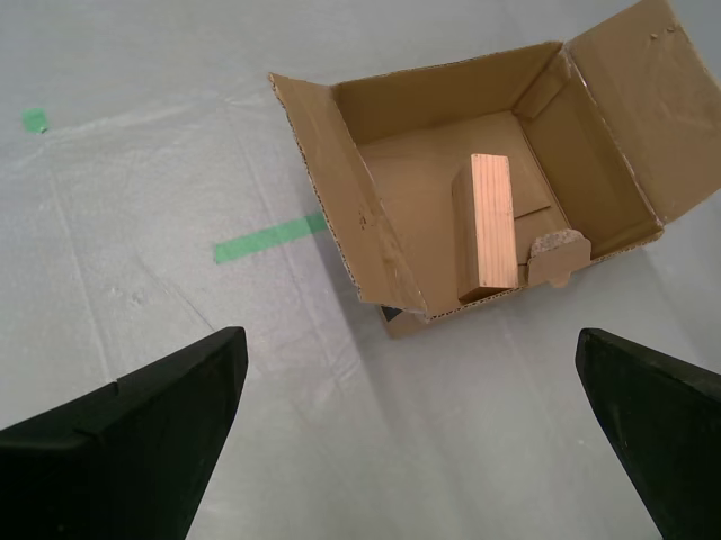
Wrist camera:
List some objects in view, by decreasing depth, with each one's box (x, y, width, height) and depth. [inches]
- green tape strip: [215, 213, 112, 51], 16.0 in
- green tape strip: [23, 108, 25, 25], 15.8 in
- open cardboard box: [270, 0, 451, 335], 14.9 in
- wooden block: [452, 154, 66, 148], 14.5 in

